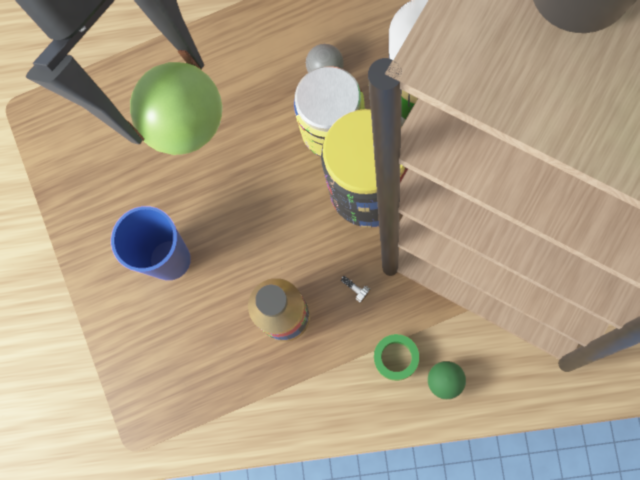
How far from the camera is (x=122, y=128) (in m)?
0.643

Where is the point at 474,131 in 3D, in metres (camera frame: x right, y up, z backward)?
(0.101, 0.071, -0.598)

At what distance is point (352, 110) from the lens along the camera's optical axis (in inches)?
36.58

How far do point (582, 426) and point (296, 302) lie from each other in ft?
3.600

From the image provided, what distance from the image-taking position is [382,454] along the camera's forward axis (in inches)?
71.86

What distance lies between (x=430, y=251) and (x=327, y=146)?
0.465 ft

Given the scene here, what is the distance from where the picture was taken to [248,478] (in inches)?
72.29

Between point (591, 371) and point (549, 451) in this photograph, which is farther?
point (549, 451)

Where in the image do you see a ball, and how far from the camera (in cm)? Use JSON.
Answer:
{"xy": [324, 57], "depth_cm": 100.8}

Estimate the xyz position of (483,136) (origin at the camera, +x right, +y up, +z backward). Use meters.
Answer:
(0.107, 0.068, -0.597)

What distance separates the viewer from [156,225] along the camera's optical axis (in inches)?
37.96

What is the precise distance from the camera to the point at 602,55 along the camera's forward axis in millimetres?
464

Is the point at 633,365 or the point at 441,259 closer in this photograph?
the point at 441,259

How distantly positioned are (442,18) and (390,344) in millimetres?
549

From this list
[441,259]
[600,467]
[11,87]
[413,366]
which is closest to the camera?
[441,259]

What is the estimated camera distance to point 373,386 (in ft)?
3.182

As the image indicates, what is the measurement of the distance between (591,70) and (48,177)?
0.739 metres

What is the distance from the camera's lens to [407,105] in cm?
94.3
